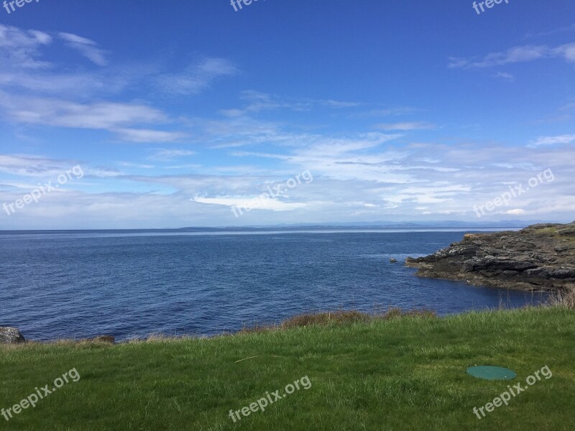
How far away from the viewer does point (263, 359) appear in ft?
33.5

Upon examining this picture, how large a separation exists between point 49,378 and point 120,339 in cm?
2007

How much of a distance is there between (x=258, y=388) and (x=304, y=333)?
5.20 m

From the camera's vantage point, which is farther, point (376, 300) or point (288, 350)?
point (376, 300)

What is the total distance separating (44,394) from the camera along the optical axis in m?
8.20

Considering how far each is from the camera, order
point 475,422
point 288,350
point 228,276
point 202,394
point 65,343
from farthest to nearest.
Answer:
point 228,276 > point 65,343 > point 288,350 > point 202,394 > point 475,422

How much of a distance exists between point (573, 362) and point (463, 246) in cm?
6364

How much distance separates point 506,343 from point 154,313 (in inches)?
1238

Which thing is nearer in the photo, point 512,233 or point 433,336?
point 433,336

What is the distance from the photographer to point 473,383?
25.9ft

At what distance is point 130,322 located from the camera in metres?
32.7

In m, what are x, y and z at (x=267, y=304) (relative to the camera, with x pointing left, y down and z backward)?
(2.00, 8.65, -39.09)

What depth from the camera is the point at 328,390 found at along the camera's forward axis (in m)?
7.80

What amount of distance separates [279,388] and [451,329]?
679 cm

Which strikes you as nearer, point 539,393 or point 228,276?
point 539,393

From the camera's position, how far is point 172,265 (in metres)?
75.8

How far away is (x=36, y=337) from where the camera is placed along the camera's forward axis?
1119 inches

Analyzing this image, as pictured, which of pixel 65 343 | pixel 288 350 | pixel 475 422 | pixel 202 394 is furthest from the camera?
pixel 65 343

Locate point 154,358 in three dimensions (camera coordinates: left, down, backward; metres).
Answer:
(3.58, 3.85, -10.78)

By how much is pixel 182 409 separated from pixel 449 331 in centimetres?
844

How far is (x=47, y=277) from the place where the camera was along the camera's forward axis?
2276 inches

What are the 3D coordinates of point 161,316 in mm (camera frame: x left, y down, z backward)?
(10917, 8740, -34719)

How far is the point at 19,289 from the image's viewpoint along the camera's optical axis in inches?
1886
